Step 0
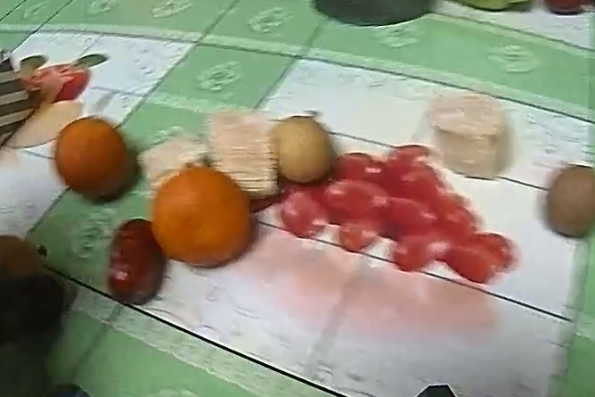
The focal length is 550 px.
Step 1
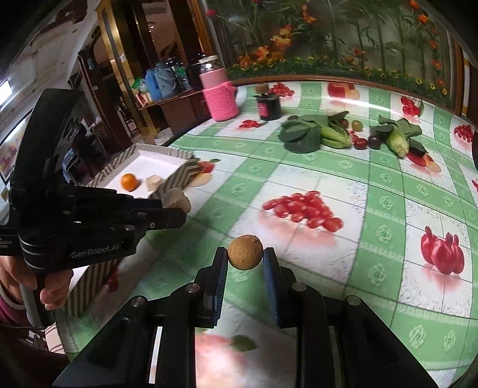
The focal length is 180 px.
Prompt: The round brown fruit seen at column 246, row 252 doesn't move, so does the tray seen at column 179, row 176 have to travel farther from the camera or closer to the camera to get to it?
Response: Closer

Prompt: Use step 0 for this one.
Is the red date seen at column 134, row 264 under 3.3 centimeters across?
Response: Yes

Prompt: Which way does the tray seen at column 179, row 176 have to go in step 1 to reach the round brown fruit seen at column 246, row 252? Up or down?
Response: Down

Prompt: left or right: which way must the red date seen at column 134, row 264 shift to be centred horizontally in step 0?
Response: Right

